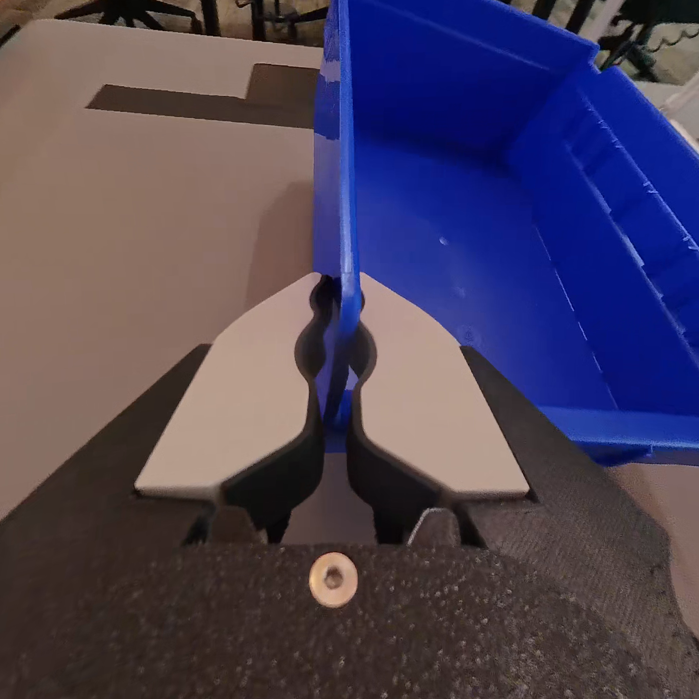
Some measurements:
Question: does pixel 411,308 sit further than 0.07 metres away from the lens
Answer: Yes.

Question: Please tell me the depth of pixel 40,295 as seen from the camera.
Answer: 0.247 metres.

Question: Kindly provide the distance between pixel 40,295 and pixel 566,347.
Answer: I get 0.337 metres.

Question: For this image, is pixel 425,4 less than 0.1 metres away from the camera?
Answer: No.

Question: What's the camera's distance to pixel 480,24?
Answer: I'd estimate 0.263 metres.

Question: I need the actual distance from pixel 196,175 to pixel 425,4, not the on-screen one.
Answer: Straight line: 0.218 metres.

